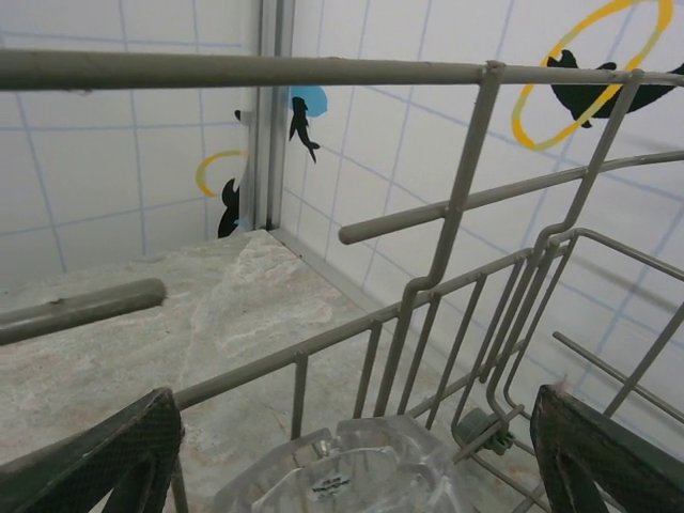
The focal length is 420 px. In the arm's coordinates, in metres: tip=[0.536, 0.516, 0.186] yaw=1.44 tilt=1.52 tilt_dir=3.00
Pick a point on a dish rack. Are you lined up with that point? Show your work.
Dish rack: pixel (321, 70)
Where the gripper would land if lowered straight down: below the image
Offset right in the image ≈ -0.015 m
Offset up in the image ≈ 0.017 m
Image right, in the arm's axes = (cos(yaw), sin(yaw)) = (cos(1.44), sin(1.44)) = (0.130, 0.991)
Image up, in the arm's axes = (-sin(yaw), cos(yaw)) = (-0.991, 0.130)
Move = offset right × image right + offset up × image up = -0.015 × (0.130, 0.991) + 0.017 × (-0.991, 0.130) = (-0.019, -0.013) m
New position = tip + move = (0.536, 0.516) + (-0.019, -0.013) = (0.517, 0.503) m
Distance to move = √((-0.019)² + (-0.013)²) = 0.023 m
Lined up (within 0.02 m)? 0.023 ≥ 0.02, so no
